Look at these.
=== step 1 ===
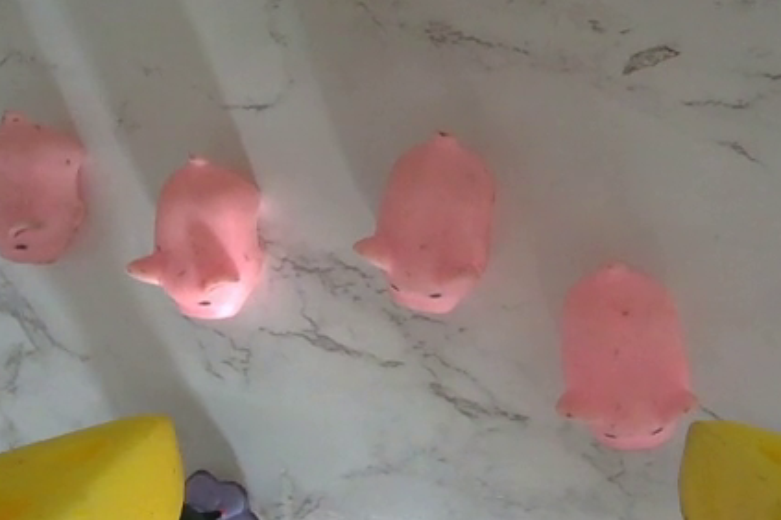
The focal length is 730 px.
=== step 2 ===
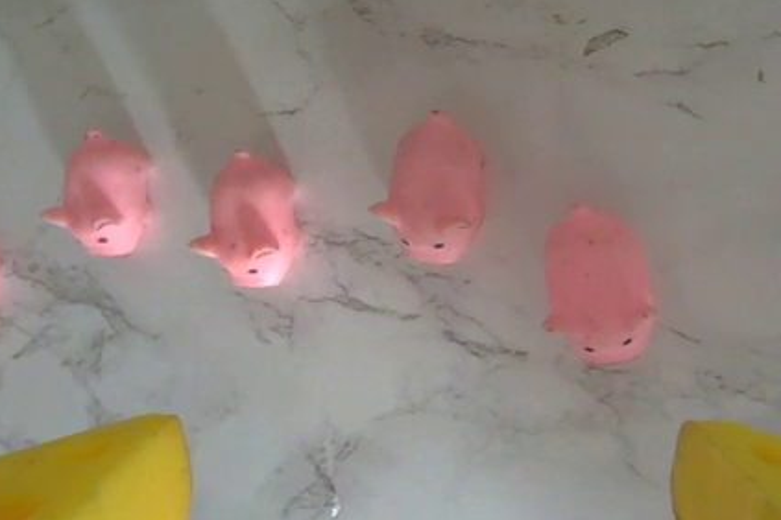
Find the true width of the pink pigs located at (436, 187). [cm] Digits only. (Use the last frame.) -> 3.2
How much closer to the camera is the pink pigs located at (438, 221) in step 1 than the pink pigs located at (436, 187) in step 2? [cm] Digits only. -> 4.1
